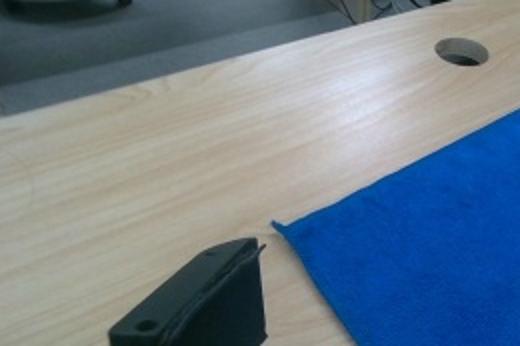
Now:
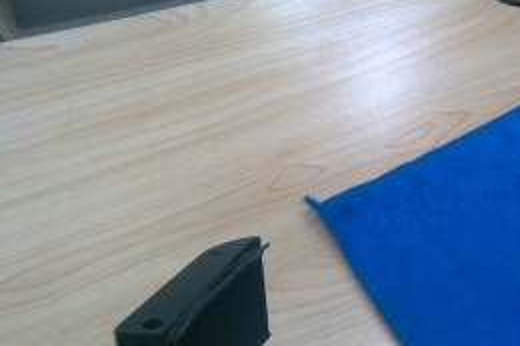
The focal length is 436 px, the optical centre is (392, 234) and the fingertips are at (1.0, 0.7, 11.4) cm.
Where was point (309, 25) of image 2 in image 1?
[267, 93]
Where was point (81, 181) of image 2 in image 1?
[40, 262]
